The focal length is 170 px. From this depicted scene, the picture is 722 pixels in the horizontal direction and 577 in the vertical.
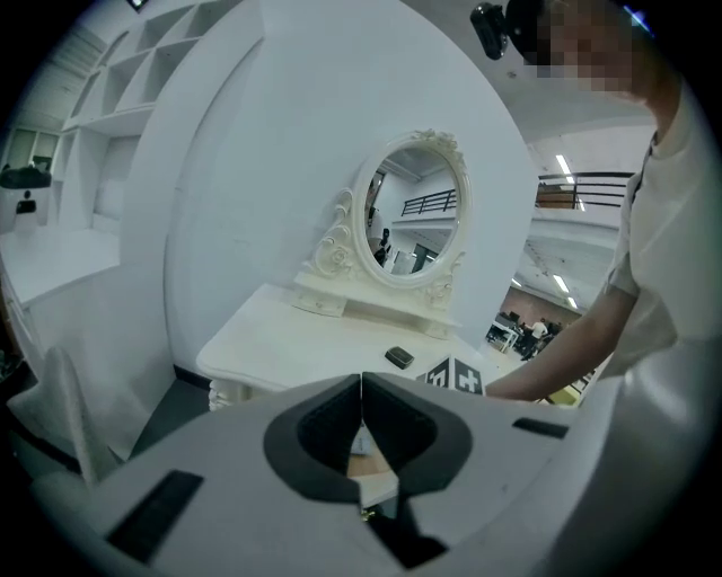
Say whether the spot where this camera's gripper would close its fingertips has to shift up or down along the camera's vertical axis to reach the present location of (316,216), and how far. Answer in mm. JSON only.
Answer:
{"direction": "up", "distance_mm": 325}

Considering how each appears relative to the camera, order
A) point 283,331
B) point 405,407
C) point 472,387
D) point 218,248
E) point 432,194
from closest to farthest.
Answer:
point 405,407, point 472,387, point 283,331, point 218,248, point 432,194

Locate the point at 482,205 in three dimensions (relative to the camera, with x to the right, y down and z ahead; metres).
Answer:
(0.632, -0.432, 0.717)

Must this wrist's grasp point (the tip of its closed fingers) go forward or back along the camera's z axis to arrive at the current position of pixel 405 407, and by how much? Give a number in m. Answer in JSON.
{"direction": "back", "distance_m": 0.046}

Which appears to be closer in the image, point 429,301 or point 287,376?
point 287,376

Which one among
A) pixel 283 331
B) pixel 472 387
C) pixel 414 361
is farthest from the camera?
pixel 414 361

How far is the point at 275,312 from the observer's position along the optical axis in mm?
454

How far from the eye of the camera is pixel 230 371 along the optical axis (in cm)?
22.5

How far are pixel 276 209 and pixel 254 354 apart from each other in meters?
0.518

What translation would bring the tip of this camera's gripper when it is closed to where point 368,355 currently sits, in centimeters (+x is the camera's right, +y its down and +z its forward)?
(1.4, 11.8, 30.8)

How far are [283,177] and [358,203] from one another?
0.297 metres

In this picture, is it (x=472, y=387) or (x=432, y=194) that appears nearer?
(x=472, y=387)

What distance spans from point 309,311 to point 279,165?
21.63 inches

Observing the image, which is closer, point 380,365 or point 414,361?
point 380,365

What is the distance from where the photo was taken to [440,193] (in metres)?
0.689

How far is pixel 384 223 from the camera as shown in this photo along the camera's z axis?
67.7cm

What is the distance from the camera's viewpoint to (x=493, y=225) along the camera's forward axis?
770 mm

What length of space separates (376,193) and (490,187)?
65.4cm

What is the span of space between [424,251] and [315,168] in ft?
1.918

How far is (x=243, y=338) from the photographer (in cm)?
30.7

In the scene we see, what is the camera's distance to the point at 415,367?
433 millimetres

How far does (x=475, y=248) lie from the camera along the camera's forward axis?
78.0 cm

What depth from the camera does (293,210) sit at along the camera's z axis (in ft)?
1.895

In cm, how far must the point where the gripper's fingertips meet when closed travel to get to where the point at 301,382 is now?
22.1

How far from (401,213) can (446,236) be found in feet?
0.851

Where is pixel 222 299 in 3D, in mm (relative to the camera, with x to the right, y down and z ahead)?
(-573, 43, 601)

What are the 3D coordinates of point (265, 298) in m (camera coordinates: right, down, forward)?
(-0.306, 0.030, 0.512)
